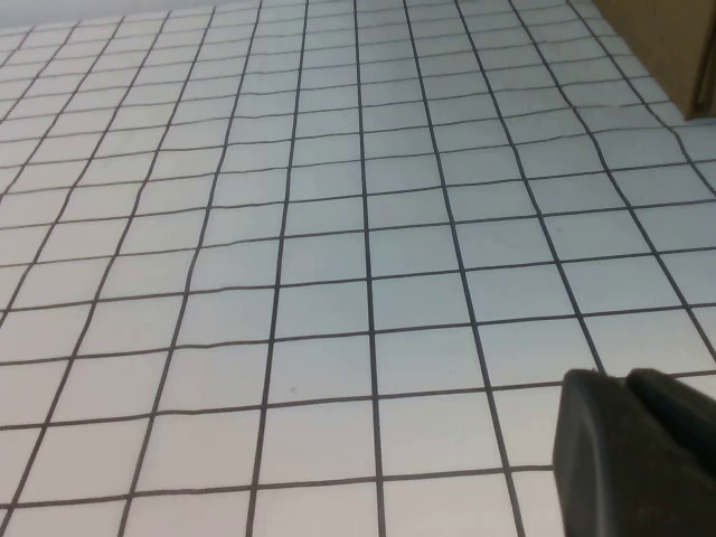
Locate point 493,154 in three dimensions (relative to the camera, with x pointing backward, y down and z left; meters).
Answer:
(-0.426, -0.077, -0.090)

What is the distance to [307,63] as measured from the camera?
56.3 centimetres

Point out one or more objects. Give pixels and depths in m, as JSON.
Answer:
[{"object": "box", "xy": [671, 44], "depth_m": 0.444}]

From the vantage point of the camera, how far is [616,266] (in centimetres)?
33.6

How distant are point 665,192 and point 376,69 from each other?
25.3 cm

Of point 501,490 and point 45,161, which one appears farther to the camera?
point 45,161

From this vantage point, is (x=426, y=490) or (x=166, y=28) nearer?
(x=426, y=490)

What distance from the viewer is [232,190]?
0.424m

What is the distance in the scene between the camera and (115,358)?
32.0 centimetres

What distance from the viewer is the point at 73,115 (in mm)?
527

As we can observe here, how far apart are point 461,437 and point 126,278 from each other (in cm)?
20.1

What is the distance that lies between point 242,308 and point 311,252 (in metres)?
0.053

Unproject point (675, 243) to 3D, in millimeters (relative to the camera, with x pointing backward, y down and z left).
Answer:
(-345, -17, -164)

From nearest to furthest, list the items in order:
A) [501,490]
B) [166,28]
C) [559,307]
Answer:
[501,490] < [559,307] < [166,28]

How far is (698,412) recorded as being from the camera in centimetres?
9.9

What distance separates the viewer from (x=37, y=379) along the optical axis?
1.032ft

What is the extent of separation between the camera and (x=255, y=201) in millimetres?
411

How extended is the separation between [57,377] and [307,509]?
14.0 centimetres
